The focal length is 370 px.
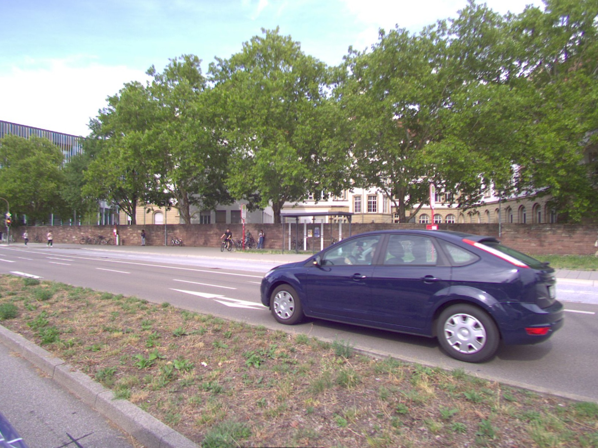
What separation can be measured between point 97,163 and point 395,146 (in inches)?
1079

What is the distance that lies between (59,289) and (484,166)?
22.7 m

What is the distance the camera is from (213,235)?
115 ft

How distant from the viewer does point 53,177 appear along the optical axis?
5133 centimetres

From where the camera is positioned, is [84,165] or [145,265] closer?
[145,265]

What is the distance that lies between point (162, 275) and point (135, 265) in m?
6.77

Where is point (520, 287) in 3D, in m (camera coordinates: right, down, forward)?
(2.21, 0.62, 3.85)

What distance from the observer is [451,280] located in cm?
428

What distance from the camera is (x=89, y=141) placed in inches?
1466

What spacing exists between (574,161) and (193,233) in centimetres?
3001

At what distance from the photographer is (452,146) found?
25417 mm

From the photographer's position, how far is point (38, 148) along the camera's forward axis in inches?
2136

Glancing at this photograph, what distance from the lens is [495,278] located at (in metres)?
4.02

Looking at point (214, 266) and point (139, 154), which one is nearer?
point (214, 266)

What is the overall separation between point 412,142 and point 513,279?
97.8 ft

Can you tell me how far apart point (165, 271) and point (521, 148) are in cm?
2243

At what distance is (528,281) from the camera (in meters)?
3.84

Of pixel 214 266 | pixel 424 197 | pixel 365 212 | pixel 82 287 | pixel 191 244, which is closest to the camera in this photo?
pixel 82 287

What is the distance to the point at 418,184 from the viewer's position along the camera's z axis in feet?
107

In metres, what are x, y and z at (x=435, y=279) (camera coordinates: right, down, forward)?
(1.57, 0.62, 4.40)

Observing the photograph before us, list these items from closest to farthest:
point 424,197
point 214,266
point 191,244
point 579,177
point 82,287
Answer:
point 82,287 → point 214,266 → point 579,177 → point 424,197 → point 191,244

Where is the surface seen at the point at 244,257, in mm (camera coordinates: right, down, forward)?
(-3494, 2058, 23815)
